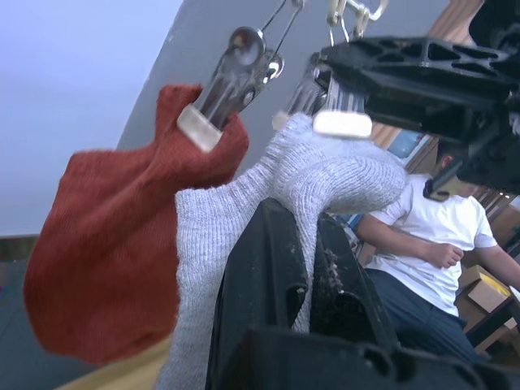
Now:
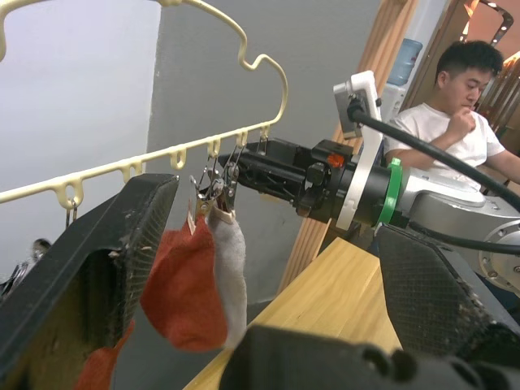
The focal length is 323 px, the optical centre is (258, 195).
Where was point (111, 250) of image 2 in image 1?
on the gripper
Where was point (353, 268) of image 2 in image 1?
hidden
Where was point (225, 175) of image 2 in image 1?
moved
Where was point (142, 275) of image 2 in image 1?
on the gripper
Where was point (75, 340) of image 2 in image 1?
on the gripper
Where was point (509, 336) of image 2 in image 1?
on the gripper
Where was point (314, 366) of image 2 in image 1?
on the gripper
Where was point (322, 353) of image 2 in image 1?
on the gripper
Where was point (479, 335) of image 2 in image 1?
on the gripper
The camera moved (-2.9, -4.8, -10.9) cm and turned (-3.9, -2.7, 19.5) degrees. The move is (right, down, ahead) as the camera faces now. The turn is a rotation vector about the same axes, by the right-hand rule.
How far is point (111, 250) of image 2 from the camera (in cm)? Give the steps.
Match in image 1: it moves with the camera, so can't triangulate
Depth ~ 6.0 cm
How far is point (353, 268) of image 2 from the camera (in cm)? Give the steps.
Match in image 1: hidden, so can't triangulate
Depth ~ 55.6 cm
